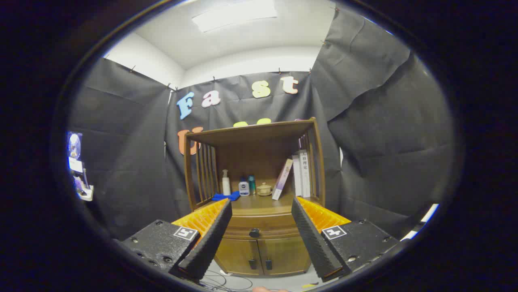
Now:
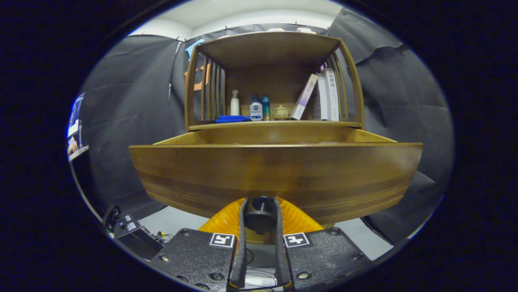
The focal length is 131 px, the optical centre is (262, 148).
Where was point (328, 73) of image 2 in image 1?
[302, 155]
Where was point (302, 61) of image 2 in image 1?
[281, 137]
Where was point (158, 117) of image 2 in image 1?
[157, 174]
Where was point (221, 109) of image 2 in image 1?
[214, 184]
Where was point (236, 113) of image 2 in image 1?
[228, 192]
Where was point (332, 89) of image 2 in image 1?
[305, 171]
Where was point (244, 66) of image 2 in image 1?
[230, 144]
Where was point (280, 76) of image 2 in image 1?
[262, 153]
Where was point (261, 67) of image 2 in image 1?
[245, 144]
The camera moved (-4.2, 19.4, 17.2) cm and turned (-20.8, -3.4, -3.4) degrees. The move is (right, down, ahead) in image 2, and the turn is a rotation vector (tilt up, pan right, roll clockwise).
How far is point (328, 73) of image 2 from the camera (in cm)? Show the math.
Same point in image 1: (302, 155)
Lens distortion: too large to triangulate
Estimated depth ≈ 39.4 cm
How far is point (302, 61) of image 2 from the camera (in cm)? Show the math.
Same point in image 1: (281, 137)
Lens distortion: too large to triangulate
Estimated depth ≈ 50.0 cm
